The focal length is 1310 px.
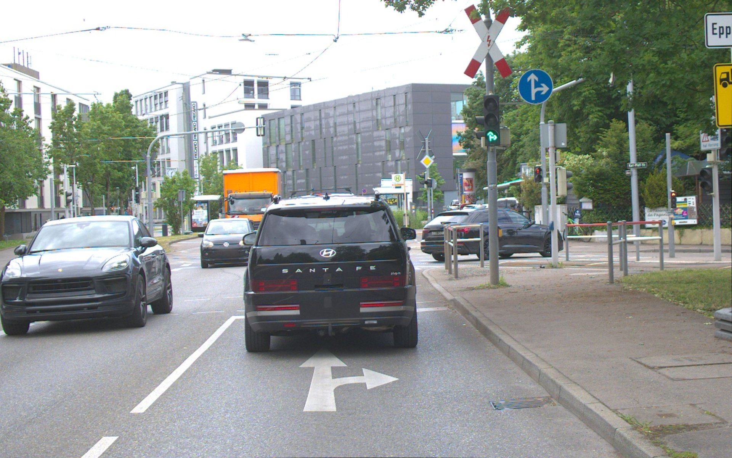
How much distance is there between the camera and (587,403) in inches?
375

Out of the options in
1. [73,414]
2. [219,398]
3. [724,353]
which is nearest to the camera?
[73,414]

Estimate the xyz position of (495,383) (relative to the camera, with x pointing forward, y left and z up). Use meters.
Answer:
(11.73, -1.18, -1.41)

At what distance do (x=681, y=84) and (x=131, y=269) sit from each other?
309 inches

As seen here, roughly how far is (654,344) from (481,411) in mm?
3078

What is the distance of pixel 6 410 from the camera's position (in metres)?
10.4

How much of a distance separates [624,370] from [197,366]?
446 cm

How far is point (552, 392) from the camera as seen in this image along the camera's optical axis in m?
11.0

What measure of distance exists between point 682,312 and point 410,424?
21.8ft

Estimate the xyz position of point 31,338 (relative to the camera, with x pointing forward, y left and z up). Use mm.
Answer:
(17322, 4407, -1502)

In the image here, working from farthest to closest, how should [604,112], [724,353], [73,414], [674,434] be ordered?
[604,112]
[724,353]
[73,414]
[674,434]

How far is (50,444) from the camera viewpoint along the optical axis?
28.9ft

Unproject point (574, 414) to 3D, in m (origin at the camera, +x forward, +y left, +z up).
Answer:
(9.91, -1.60, -1.43)

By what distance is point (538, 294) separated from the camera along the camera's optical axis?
19169 millimetres

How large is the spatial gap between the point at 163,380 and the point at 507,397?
332cm

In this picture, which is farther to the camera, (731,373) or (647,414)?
(731,373)

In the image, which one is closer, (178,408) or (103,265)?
(178,408)

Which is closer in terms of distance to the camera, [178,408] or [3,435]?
[3,435]

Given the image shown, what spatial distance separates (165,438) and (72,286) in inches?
367

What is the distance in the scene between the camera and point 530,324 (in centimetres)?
1515

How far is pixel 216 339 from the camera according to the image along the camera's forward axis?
53.0ft

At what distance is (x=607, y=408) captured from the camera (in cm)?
926

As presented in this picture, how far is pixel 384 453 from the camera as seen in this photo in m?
8.38
